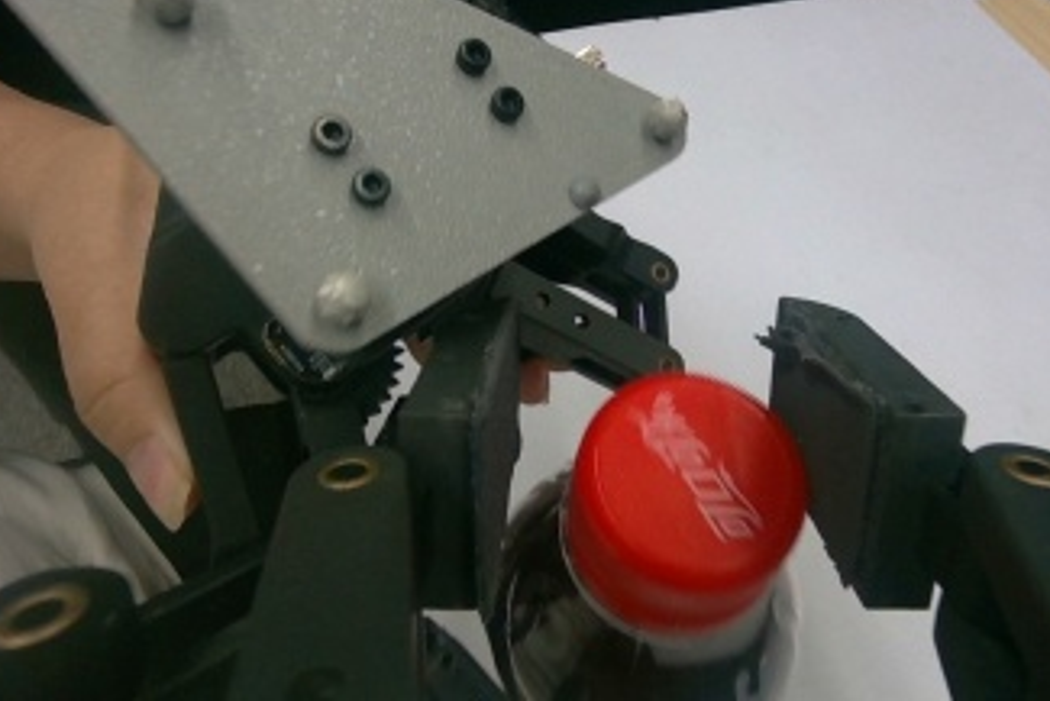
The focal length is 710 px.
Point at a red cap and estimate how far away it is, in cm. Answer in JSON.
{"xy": [686, 499], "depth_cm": 7.8}
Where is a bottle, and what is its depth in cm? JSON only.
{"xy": [644, 602], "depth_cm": 8.5}
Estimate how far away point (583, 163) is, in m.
0.077
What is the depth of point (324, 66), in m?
0.068
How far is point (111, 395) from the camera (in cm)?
10.9
